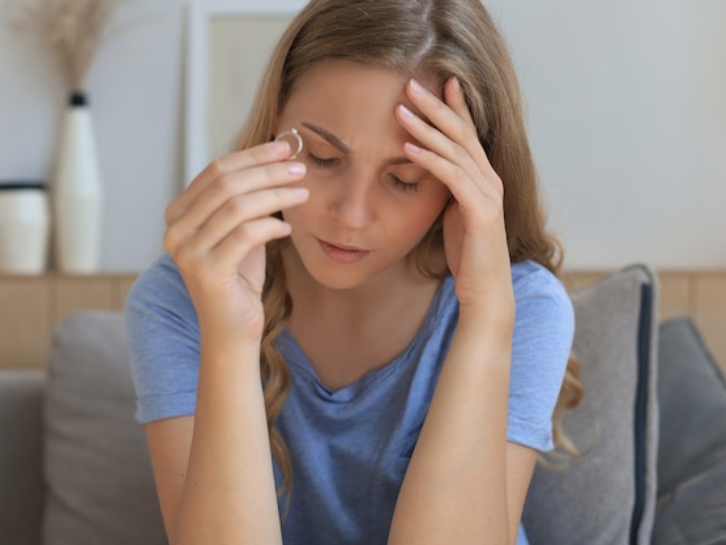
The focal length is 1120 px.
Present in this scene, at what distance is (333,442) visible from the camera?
146 cm

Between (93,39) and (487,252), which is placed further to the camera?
(93,39)

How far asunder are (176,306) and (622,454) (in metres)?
0.77

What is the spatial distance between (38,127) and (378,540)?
2004 mm

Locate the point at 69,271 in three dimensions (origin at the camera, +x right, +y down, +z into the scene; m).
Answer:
(-0.77, 0.00, 2.93)

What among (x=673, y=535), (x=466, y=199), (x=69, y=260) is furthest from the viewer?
(x=69, y=260)

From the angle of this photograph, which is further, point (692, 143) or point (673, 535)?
point (692, 143)

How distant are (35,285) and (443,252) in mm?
1604

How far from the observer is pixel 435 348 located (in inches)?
57.7

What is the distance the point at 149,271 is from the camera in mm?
1462

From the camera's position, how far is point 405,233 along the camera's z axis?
1.28m

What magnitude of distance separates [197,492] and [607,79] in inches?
82.9

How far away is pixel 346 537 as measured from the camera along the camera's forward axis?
1.45m

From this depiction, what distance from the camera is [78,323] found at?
2161 mm

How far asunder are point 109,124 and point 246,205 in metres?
2.10

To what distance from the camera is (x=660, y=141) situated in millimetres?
2983

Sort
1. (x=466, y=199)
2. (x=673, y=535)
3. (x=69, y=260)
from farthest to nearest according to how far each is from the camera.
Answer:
(x=69, y=260) > (x=673, y=535) > (x=466, y=199)

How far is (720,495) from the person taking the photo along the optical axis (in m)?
1.61

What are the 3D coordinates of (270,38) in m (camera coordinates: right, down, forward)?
(-0.25, -0.63, 3.02)

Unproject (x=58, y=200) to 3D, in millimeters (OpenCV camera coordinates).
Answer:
(-802, -189, 2937)

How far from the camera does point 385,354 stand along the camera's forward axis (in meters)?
1.50

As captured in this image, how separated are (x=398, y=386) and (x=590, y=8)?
183 cm
